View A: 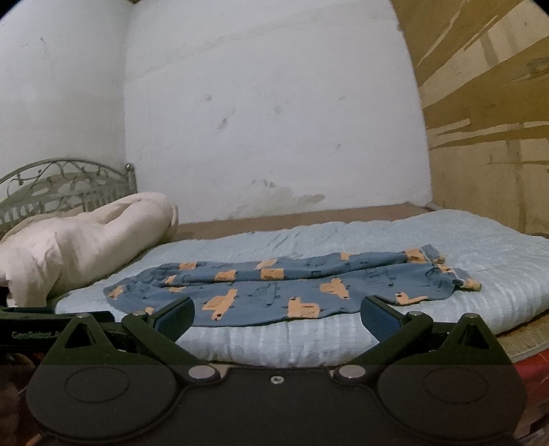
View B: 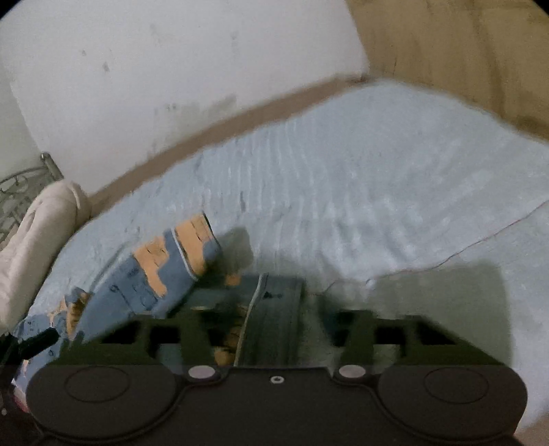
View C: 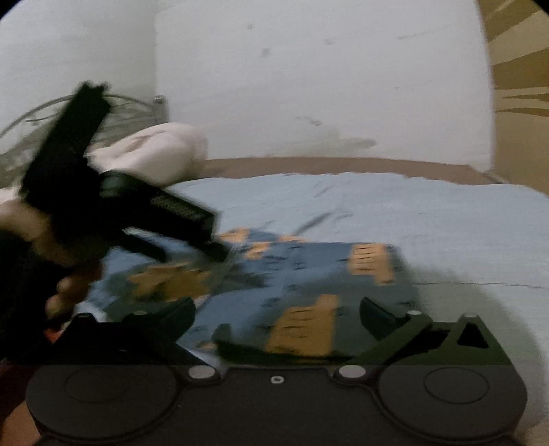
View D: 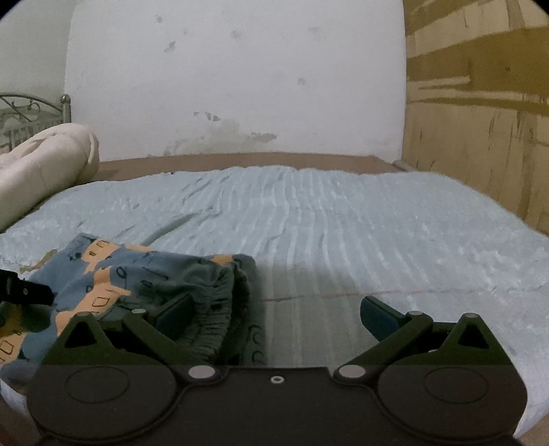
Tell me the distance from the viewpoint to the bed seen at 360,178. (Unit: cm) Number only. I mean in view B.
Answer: 27.1
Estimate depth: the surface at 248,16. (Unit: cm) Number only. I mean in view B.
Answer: 93.7
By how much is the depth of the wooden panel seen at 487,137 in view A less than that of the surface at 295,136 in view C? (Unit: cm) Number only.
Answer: 78.9
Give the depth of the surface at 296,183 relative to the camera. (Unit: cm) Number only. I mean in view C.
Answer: 66.1
